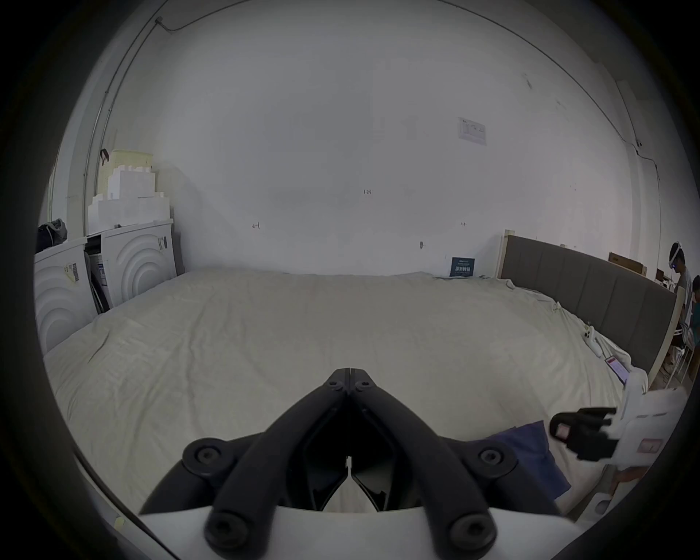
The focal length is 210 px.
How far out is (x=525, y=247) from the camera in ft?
2.933

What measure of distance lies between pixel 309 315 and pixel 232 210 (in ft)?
2.966

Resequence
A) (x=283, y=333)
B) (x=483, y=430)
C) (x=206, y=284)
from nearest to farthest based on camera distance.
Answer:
(x=483, y=430), (x=283, y=333), (x=206, y=284)

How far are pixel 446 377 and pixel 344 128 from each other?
1.227 meters

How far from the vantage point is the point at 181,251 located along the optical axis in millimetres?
1130

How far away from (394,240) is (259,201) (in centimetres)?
81.8

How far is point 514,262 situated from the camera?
98.7 centimetres

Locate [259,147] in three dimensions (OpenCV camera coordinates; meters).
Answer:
(-0.530, -0.772, 0.964)

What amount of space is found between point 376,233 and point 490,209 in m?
0.799

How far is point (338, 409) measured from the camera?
77 mm

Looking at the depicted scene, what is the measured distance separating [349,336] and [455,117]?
1402mm

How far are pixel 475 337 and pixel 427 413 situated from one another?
330 millimetres

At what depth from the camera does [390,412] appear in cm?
6.9

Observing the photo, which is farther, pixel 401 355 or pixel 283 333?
pixel 283 333

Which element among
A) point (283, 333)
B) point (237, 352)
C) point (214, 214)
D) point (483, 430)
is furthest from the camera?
point (214, 214)

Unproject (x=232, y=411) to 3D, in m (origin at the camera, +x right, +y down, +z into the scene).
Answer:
(-0.208, 0.230, 0.275)

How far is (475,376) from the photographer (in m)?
0.382

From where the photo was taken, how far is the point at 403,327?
58.6 centimetres

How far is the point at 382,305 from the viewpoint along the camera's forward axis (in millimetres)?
734

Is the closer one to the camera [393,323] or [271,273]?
[393,323]

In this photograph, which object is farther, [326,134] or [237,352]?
[326,134]

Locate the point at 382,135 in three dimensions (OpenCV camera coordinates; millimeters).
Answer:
(179, -817, 969)

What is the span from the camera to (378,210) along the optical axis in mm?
1106
